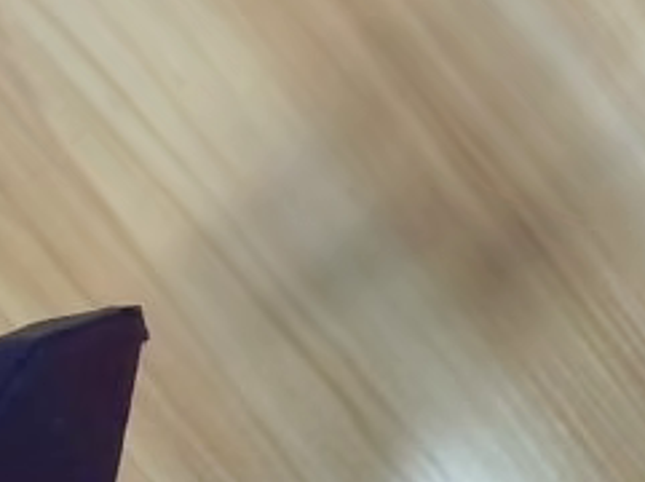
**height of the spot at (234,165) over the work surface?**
0.0 cm

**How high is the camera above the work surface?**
26.4 cm

